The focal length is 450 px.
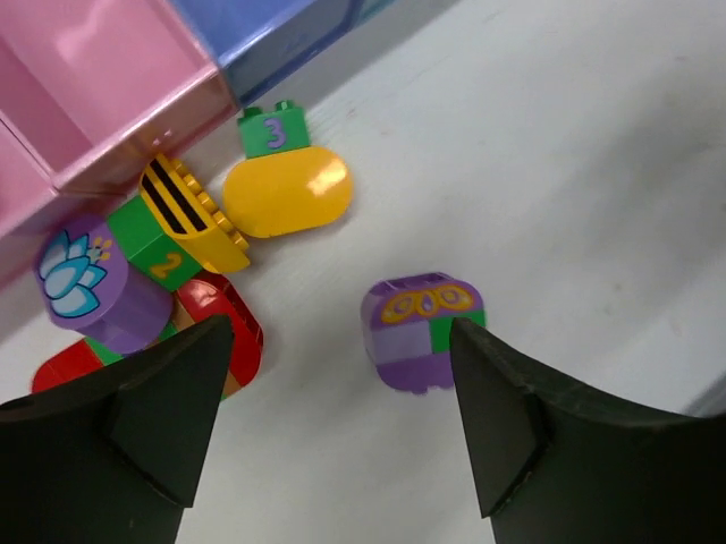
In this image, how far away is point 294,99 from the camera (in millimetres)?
241

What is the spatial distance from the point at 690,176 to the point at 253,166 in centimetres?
27.4

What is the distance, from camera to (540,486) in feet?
0.25

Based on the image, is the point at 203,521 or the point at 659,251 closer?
the point at 203,521

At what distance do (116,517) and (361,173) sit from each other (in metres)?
0.20

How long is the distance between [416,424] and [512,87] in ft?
0.69

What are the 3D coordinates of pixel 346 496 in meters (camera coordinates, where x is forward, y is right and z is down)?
(0.280, -0.005, 0.140)

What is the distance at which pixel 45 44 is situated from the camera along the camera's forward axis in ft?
0.71

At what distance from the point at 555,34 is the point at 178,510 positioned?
0.29 m

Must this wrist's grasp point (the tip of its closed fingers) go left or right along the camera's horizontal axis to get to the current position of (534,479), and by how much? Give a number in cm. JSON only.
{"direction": "right", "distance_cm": 3.8}

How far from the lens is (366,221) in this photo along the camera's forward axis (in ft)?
0.84

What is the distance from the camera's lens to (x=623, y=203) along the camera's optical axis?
0.28 meters

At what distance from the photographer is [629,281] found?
0.29m

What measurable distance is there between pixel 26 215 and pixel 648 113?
1.087ft

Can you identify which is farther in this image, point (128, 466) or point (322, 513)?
point (322, 513)

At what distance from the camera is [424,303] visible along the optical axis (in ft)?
0.77

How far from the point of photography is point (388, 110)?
249 millimetres

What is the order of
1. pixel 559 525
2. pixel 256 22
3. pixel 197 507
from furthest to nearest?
pixel 197 507 → pixel 256 22 → pixel 559 525

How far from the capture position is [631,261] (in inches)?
11.27

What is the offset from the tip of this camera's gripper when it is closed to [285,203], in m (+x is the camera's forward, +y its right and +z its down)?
(0.067, -0.028, -0.052)

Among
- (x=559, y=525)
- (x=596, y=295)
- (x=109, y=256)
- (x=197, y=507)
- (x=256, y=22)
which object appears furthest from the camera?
(x=596, y=295)

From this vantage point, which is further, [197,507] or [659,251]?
[659,251]

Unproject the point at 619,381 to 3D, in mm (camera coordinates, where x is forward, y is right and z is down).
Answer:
(299, 180, 71)

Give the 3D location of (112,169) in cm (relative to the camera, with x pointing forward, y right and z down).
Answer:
(18.4, -10.0, -4.4)

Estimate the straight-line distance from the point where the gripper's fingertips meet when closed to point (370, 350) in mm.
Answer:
101

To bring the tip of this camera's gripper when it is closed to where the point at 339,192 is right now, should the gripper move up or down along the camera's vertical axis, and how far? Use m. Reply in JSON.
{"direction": "up", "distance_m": 0.058}

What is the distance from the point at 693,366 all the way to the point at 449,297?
0.20 m
